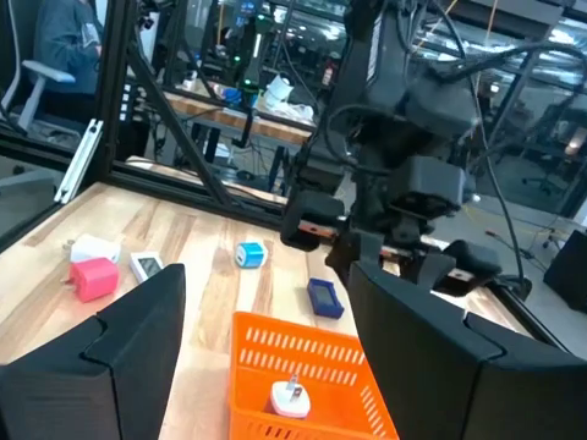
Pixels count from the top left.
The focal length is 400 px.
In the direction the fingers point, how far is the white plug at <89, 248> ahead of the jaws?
About 32.1 cm.
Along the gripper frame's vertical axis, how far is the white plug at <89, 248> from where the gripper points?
Down by 14.1 cm.
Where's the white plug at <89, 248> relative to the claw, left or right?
Left.
